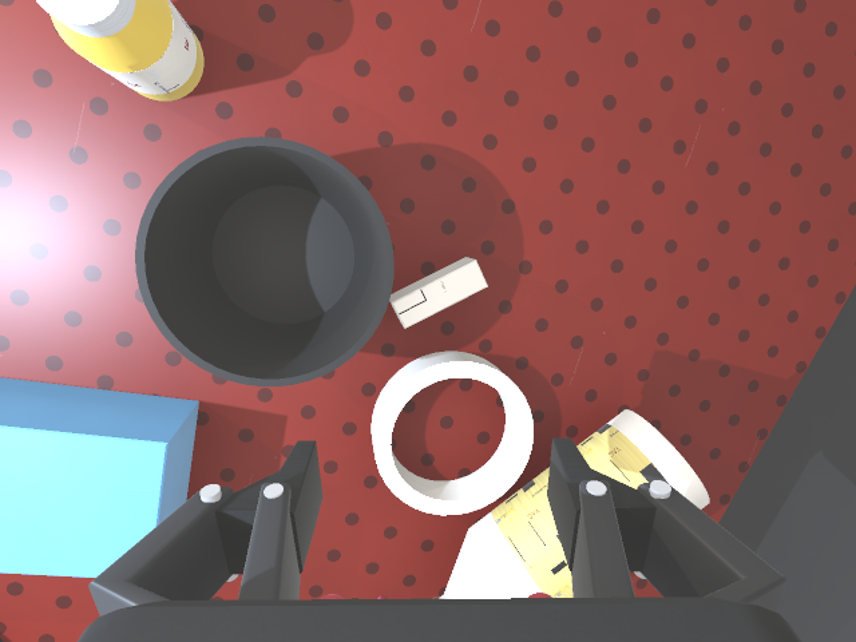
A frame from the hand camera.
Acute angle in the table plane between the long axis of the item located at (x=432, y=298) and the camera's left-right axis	26°
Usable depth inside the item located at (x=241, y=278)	6.9 cm
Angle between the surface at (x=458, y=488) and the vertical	0°
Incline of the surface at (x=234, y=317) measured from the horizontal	71°
